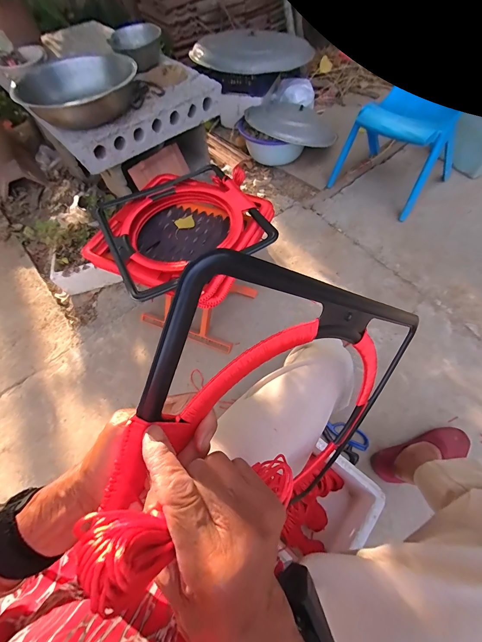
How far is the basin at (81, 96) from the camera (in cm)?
75.6
